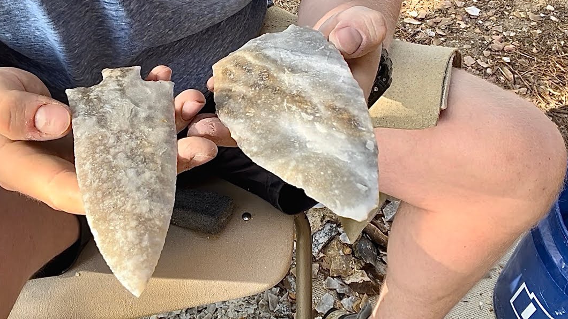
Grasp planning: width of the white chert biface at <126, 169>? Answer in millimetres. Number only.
63
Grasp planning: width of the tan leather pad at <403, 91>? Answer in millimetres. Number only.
174
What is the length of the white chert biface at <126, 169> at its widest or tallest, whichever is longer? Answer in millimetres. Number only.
144
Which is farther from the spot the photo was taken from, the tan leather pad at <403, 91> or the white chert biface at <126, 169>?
tan leather pad
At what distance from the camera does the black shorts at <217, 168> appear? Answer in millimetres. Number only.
660
